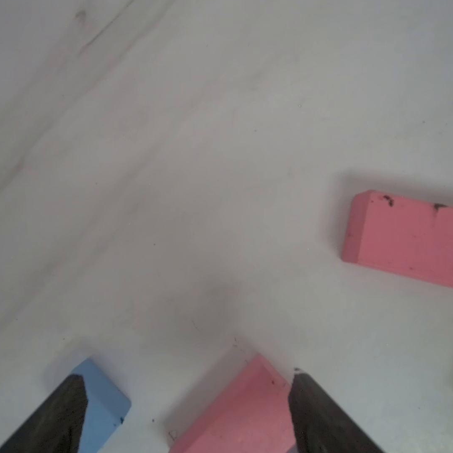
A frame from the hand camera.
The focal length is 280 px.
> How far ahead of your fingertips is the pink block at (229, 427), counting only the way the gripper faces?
0.7cm.
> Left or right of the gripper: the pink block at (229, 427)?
Right.
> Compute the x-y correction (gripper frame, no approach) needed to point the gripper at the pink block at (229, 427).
1.6cm to the right and 3.1cm down.
